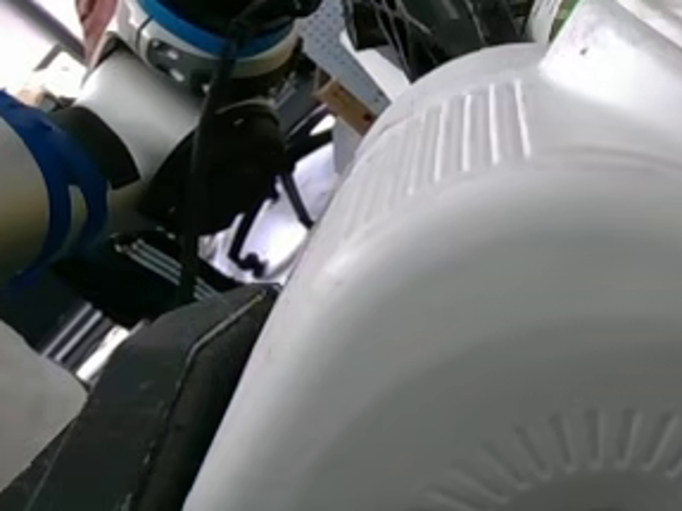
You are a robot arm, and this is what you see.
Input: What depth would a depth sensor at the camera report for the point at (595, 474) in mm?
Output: 62
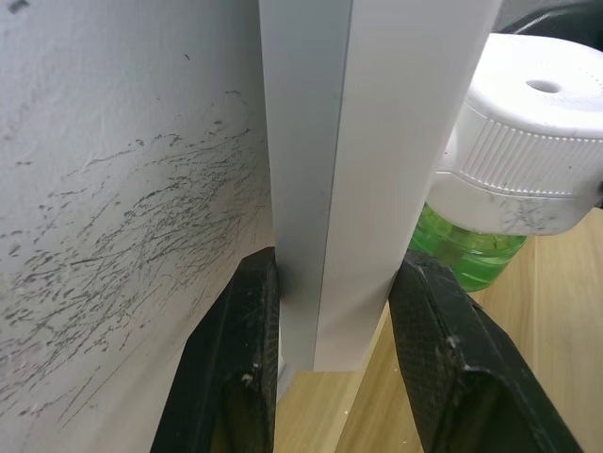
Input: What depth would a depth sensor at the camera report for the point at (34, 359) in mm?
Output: 72
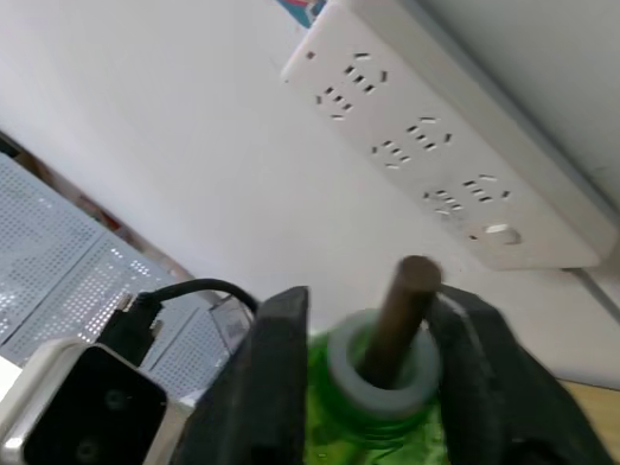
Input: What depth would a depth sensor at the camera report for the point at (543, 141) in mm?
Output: 206
